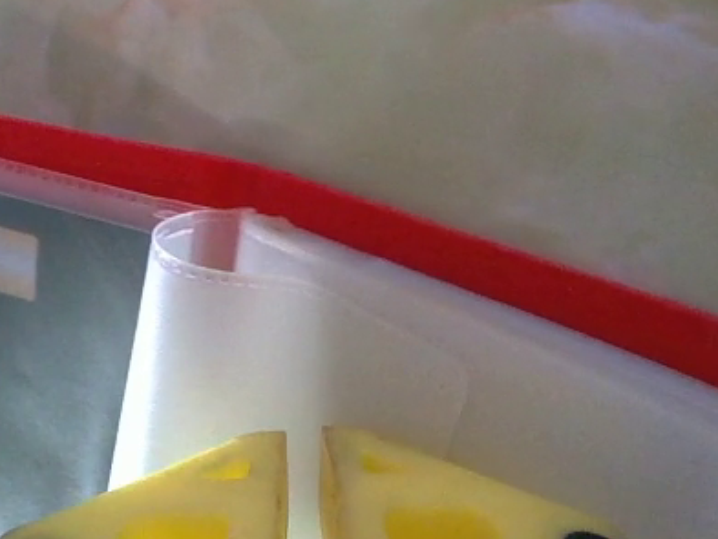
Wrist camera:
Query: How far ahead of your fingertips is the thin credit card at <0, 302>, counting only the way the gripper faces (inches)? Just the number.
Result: 1.0
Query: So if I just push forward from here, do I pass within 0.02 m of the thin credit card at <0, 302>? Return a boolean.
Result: False
